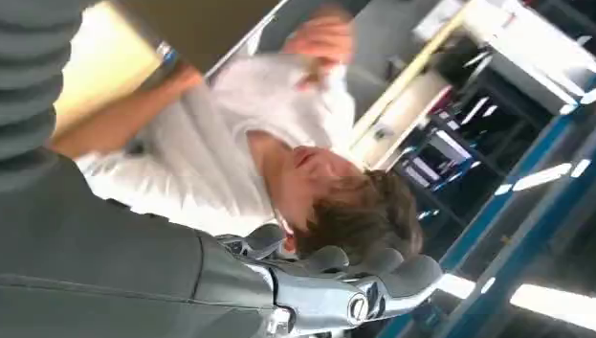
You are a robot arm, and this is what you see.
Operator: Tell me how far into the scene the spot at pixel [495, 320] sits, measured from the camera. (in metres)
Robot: 3.330 metres
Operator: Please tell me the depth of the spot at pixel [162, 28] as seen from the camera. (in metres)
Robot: 0.370 metres
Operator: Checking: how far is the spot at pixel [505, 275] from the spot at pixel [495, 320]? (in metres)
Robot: 0.380 metres
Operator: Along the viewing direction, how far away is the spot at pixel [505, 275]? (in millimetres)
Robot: 3313 millimetres
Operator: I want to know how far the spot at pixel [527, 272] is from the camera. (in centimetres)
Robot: 335.6 centimetres
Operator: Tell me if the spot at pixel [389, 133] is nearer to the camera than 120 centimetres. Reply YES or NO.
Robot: NO
